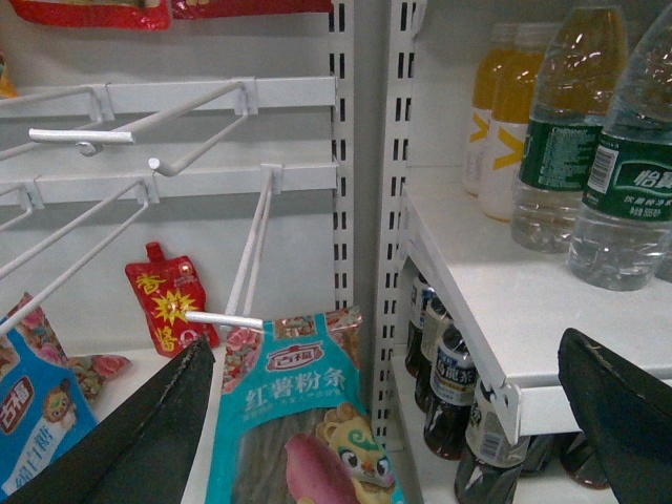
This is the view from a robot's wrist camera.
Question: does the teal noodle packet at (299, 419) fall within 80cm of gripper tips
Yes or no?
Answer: yes

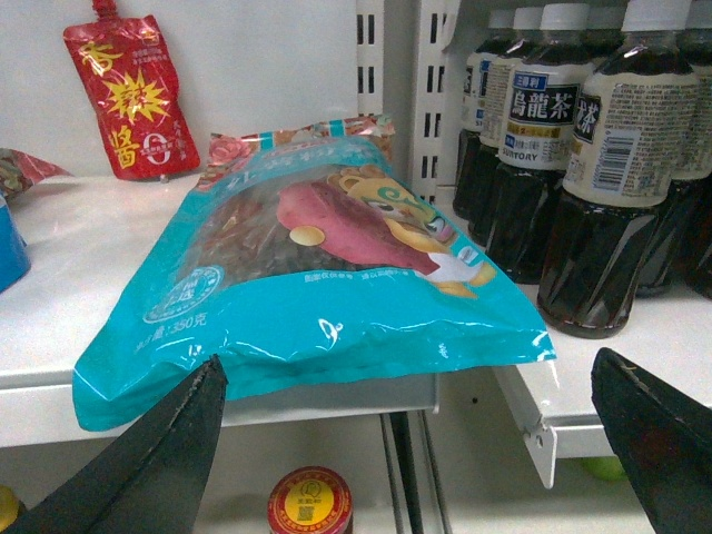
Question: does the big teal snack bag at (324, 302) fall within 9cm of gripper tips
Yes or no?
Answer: no

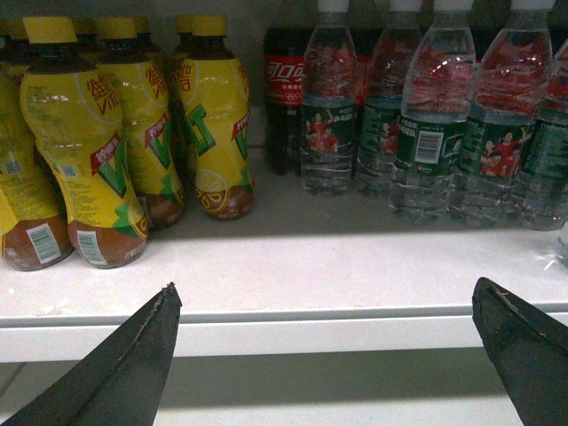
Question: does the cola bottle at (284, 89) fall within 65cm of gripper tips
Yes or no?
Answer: yes

